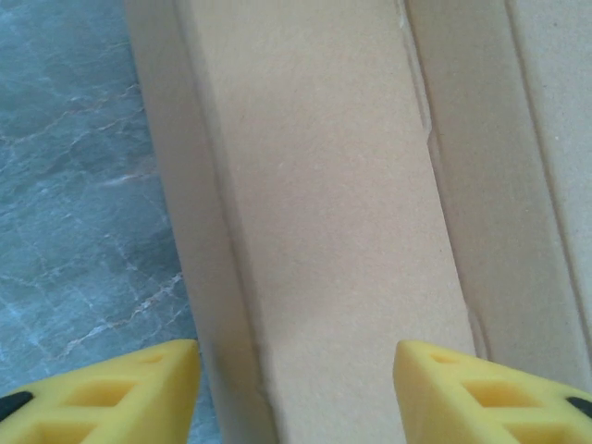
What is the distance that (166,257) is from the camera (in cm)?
15.8

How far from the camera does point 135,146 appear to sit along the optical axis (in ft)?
0.52

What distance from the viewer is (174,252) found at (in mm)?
159

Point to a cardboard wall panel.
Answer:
(324, 213)

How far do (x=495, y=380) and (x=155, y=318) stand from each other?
0.426 ft

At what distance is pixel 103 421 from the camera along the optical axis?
0.06 meters

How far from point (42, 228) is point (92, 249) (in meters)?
0.02

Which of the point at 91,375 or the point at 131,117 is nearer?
the point at 91,375

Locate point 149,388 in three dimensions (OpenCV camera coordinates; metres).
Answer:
(-0.026, 0.031, 0.067)

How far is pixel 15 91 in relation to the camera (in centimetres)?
14.5

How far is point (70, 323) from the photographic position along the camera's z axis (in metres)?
0.14

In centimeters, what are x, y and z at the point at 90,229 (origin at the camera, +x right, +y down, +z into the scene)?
(-8.3, 0.3, 15.0)

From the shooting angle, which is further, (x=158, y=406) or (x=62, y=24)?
(x=62, y=24)

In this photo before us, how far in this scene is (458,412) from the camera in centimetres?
6.0

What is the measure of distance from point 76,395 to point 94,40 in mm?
149

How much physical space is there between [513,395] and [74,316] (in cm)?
15.1

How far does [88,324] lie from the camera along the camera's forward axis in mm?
147
